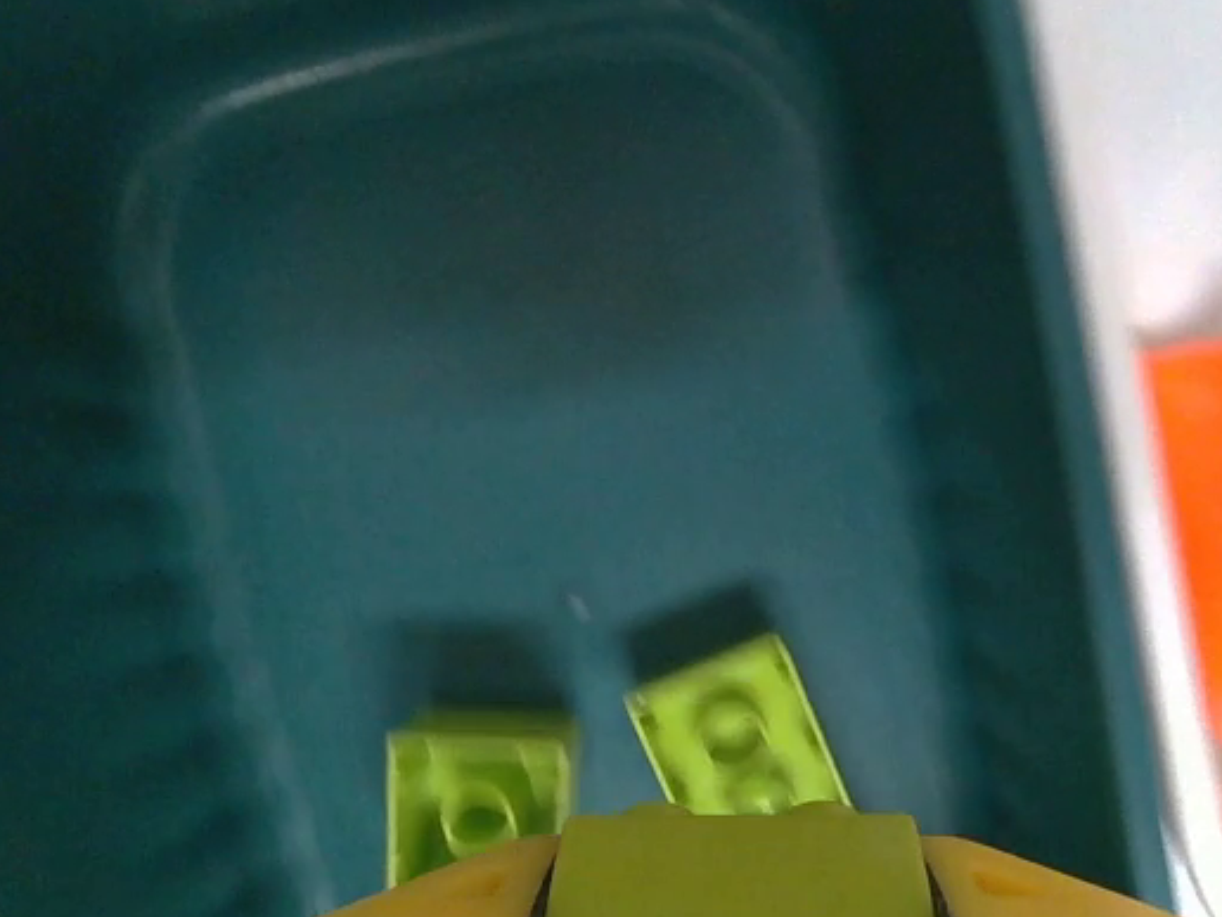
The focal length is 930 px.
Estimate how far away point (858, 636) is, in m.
0.182
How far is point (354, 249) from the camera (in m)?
0.173
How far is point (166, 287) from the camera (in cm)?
17.0
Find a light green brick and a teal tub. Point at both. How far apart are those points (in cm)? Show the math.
Light green brick: at (479, 780), depth ≈ 16.3 cm
Teal tub: at (432, 342), depth ≈ 17.5 cm
Gap across the image ≈ 8.1 cm
Depth gap = 17.5 − 16.3 = 1.2 cm
Distance = √(gap across the image² + depth gap²) = √(8.1² + 1.2²) = 8.2 cm
